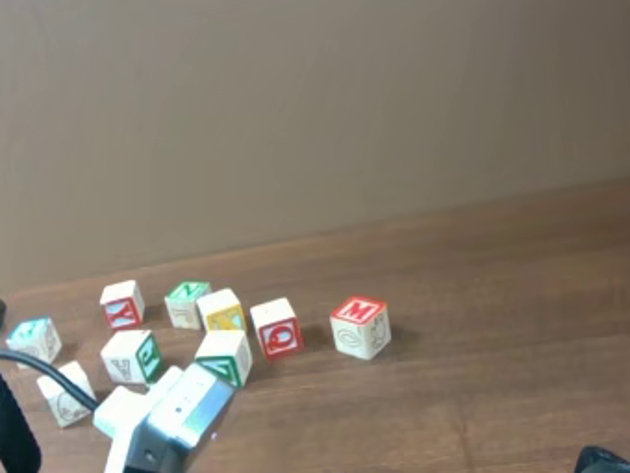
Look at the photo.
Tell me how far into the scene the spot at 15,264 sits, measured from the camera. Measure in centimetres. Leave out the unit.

64.5

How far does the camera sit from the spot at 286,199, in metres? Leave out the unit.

0.627

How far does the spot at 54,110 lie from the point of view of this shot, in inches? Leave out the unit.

22.8

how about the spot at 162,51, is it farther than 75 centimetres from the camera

No

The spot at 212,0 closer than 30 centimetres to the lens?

No

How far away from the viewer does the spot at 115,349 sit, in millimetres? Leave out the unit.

446

